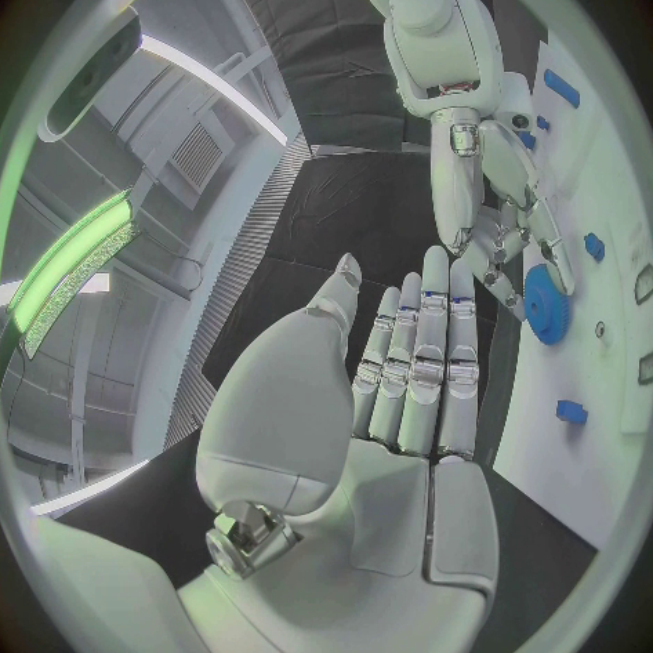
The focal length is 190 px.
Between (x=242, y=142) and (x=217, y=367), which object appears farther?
(x=242, y=142)

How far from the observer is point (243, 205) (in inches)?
62.03

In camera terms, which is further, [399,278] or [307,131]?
[307,131]

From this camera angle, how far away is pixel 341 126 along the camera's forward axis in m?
0.935

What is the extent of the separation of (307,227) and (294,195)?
35.6 cm

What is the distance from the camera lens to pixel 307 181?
1.278m

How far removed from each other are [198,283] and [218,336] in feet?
2.597

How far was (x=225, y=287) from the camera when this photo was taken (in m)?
1.359

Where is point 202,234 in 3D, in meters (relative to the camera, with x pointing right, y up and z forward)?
(-1.345, 0.800, 1.707)

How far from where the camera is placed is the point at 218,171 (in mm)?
1803

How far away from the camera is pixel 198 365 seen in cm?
125.4

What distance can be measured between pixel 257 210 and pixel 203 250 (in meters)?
0.679

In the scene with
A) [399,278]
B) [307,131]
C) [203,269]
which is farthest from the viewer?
[203,269]

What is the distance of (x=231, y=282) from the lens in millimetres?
1345

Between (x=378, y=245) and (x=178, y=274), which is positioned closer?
(x=378, y=245)

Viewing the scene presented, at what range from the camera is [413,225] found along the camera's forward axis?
0.776 meters

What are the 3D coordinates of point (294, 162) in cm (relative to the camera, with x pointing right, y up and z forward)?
(-29.5, 120.2, 147.7)

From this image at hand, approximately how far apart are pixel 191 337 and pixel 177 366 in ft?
0.862

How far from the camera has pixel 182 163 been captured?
1416 mm

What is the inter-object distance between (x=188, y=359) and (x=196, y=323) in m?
0.252

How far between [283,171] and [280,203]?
385mm

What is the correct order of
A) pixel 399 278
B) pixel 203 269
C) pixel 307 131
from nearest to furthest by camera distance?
pixel 399 278 → pixel 307 131 → pixel 203 269

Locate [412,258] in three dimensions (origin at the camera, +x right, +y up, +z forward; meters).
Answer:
(0.370, 0.236, 0.753)
